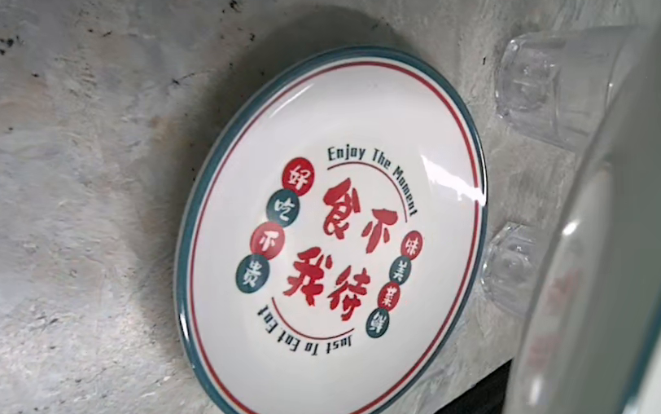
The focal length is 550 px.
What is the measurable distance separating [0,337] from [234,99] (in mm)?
121

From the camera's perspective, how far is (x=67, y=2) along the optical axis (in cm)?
22.3

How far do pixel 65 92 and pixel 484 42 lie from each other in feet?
0.78

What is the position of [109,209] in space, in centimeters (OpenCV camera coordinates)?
(-8.2, 0.1, 24.7)

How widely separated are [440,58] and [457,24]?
2.3 centimetres

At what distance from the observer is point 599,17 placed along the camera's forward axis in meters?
0.42

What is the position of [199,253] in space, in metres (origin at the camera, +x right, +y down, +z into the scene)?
(-0.051, 0.019, 0.252)

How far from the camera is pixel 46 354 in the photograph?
246mm

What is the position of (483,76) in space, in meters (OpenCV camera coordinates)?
(0.104, -0.082, 0.359)

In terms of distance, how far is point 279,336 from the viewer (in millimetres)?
301

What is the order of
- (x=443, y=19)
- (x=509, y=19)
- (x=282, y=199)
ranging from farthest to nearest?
1. (x=509, y=19)
2. (x=443, y=19)
3. (x=282, y=199)

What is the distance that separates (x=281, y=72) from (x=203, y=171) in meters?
0.07

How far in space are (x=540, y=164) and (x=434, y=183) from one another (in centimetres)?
13.8

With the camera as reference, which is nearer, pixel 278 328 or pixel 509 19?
pixel 278 328

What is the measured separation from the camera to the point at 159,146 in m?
0.25

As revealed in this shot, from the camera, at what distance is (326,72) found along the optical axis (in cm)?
26.6

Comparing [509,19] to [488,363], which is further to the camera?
[488,363]

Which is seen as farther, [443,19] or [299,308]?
[443,19]

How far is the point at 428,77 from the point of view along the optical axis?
0.30 metres

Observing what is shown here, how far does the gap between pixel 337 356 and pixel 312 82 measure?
148 millimetres

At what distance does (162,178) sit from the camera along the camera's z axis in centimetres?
25.6

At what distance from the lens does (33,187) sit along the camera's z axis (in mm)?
230

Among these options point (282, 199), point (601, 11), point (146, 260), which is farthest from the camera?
point (601, 11)
